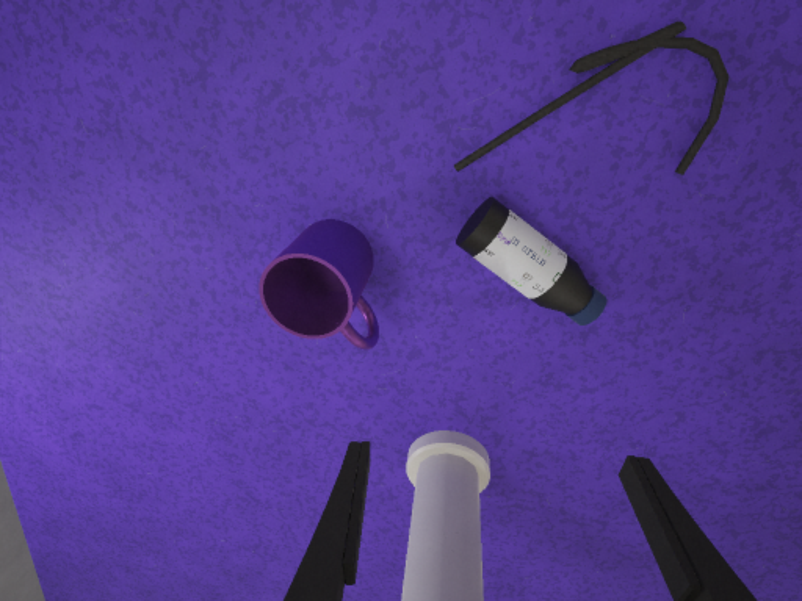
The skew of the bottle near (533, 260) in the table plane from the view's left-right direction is 35 deg.
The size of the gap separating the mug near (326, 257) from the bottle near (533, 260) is 7.3 cm.
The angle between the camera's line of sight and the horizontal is 61 deg.
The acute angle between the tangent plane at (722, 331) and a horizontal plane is 0 deg.
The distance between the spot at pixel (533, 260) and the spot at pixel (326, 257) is 14.6 cm.
